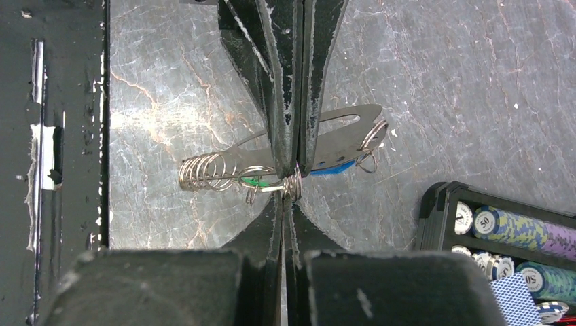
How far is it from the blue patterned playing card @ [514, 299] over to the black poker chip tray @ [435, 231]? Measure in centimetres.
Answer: roughly 10.7 cm
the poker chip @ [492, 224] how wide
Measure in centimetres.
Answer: Roughly 3.5 cm.
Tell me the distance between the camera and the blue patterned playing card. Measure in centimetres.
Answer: Roughly 31.6 cm.
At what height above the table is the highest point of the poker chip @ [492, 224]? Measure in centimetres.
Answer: It reaches 7.3 cm.
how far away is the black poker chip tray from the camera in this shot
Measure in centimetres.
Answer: Somewhere near 33.2 cm.
